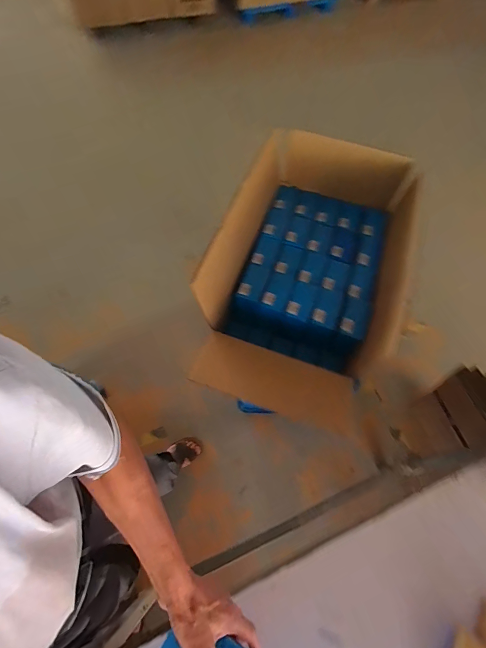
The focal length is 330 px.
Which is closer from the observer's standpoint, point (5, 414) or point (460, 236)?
point (5, 414)

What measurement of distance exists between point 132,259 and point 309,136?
0.657 metres

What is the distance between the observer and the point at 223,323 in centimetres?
103.0

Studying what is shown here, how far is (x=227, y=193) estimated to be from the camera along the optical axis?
85.2cm

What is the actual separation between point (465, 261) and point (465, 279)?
5.6 cm

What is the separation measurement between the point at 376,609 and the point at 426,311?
909mm

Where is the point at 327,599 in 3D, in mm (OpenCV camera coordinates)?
(143, 466, 562)

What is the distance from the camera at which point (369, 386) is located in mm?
1465

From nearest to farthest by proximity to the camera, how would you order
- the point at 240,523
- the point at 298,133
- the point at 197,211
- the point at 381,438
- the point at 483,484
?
the point at 483,484 < the point at 197,211 < the point at 298,133 < the point at 240,523 < the point at 381,438

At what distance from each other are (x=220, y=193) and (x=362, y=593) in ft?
2.886

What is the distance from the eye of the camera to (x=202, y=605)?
38.4 centimetres

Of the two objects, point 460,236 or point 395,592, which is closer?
point 395,592

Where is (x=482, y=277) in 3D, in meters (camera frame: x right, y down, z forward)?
(0.765, -0.149, 1.061)

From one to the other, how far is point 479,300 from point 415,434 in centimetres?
57.9

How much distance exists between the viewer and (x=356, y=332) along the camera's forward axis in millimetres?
877

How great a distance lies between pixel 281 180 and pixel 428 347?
32.93 inches

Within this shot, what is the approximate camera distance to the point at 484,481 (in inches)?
24.31

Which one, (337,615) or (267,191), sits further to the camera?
(267,191)

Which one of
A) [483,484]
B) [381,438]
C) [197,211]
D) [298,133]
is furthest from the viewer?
[381,438]

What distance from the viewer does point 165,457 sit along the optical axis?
123.1 centimetres

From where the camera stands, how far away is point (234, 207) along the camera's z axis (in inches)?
33.86

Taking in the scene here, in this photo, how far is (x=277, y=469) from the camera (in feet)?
4.300

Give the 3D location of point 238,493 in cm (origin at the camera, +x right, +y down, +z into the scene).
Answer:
(-1.6, 64.7, 126.6)
